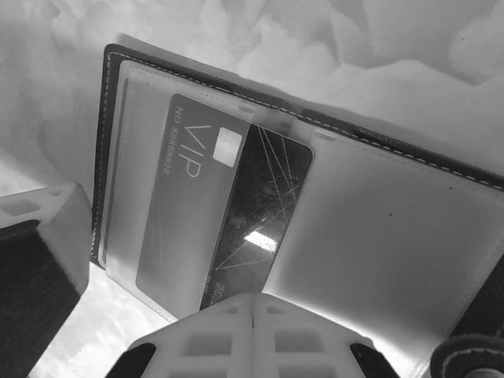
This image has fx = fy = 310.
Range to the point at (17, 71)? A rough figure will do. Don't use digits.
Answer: One hundred sixty-two millimetres.
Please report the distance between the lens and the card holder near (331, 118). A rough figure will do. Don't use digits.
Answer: Ninety-two millimetres.
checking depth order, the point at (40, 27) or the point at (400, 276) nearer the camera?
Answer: The point at (400, 276).
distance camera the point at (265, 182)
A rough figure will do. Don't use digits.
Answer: One hundred five millimetres.
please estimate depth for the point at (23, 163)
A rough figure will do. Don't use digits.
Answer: One hundred seventy-eight millimetres.
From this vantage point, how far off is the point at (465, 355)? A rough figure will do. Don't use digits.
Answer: Seventy-seven millimetres.
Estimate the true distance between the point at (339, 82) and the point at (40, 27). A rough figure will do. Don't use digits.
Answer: One hundred forty-six millimetres.
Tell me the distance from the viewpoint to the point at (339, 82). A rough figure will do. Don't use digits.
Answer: Ninety millimetres.
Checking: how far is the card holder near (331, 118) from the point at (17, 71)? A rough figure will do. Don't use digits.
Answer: One hundred sixty-eight millimetres.
